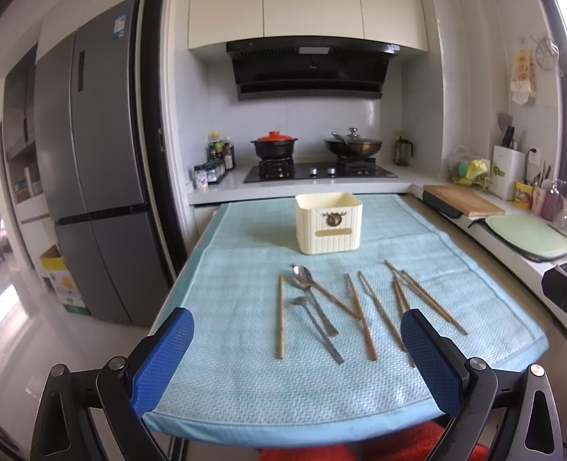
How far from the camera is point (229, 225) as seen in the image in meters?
0.846

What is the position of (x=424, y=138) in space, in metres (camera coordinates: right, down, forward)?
(0.807, -0.544, 1.199)

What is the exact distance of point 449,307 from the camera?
40.2cm

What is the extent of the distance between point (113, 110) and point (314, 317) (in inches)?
44.93

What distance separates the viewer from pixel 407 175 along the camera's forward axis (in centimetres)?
116.4

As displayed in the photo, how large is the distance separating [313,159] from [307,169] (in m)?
0.268

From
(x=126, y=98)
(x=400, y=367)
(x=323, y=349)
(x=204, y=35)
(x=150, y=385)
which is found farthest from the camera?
(x=204, y=35)

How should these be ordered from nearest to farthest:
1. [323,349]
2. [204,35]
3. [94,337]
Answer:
1. [323,349]
2. [204,35]
3. [94,337]

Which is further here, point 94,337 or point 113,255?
point 94,337

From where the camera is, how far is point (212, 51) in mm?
1045

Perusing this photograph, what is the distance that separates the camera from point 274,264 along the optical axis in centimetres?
60.6

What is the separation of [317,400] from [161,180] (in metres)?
0.984

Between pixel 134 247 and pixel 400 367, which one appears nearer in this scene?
pixel 400 367

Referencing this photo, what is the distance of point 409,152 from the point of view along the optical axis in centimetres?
137.0

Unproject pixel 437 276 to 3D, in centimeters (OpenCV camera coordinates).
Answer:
(36.4, 10.6, 49.8)

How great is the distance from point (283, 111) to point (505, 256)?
1401 millimetres

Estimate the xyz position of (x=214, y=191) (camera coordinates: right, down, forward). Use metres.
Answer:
(-0.302, -0.173, 1.055)

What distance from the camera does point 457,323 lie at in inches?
13.95

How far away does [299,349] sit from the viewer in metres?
0.363

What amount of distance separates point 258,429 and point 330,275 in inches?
14.48

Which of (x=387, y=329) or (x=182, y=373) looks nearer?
(x=182, y=373)

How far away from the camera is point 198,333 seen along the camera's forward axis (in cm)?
40.4

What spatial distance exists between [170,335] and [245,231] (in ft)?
2.325
